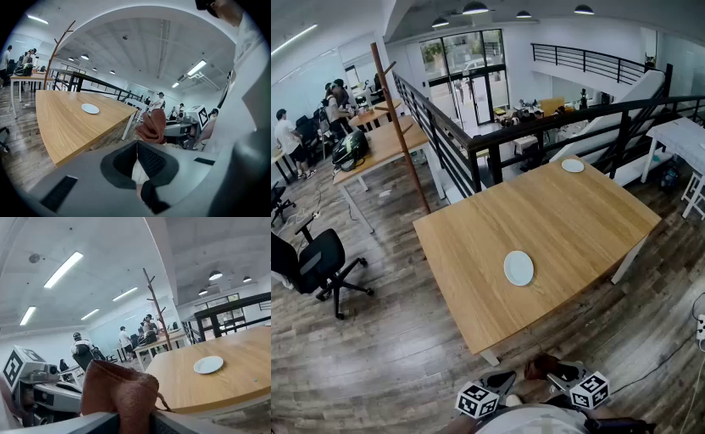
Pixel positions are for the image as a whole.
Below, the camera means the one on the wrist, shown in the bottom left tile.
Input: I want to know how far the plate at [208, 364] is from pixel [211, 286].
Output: 7.38 metres
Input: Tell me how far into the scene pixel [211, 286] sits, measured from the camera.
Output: 6.13 metres
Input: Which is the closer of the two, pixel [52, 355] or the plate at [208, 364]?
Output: The plate at [208, 364]
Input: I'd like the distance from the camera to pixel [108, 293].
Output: 5.62 metres
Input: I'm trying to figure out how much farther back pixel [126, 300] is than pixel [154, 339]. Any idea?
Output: 4.01 metres
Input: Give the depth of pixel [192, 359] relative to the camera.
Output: 0.59 metres
